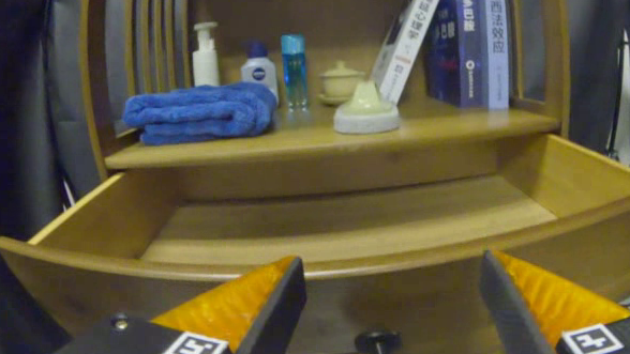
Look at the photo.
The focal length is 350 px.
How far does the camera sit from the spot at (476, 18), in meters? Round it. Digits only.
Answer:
0.42
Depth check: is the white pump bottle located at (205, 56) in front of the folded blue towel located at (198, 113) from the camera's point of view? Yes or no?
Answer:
no
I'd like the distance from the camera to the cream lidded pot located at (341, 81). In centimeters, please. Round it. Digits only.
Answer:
56
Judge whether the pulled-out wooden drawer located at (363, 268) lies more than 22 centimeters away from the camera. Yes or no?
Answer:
no
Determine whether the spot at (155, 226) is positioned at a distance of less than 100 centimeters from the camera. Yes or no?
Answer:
yes
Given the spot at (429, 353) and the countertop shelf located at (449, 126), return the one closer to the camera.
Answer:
spot at (429, 353)
